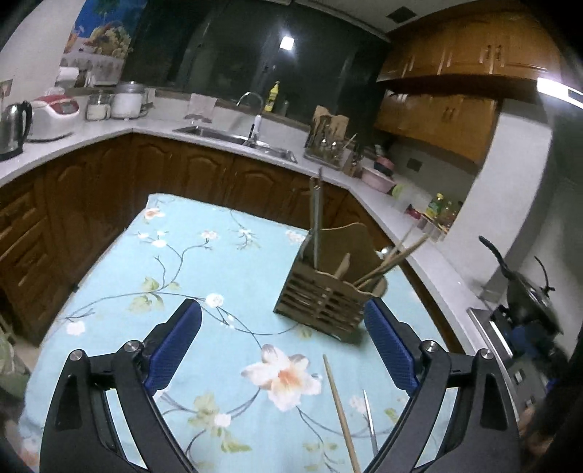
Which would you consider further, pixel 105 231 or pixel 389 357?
pixel 105 231

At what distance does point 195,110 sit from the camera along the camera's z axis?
148.7cm

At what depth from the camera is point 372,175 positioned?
1.595 meters

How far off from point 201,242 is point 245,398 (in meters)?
0.334

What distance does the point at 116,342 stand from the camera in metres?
0.217

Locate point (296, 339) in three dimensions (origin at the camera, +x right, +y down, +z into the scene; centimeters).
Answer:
(2.6, 16.4, 34.1)

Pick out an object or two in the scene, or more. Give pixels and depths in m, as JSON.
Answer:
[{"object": "white counter", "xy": [153, 127], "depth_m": 1.151}, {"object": "pale turquoise tablecloth", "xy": [204, 262], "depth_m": 0.421}]

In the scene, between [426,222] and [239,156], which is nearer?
[426,222]

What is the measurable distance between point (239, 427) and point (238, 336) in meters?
0.141

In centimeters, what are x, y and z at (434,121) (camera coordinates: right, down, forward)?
(89.9, -68.6, 95.0)

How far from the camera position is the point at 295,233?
2.101 ft

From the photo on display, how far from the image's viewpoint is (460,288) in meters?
0.616

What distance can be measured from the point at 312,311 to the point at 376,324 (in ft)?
0.894

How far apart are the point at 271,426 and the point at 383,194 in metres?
1.706

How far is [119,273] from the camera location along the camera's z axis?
0.311m

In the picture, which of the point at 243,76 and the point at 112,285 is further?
the point at 243,76

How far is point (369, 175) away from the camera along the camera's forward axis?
1.620 m

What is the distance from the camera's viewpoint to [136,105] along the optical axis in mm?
1215
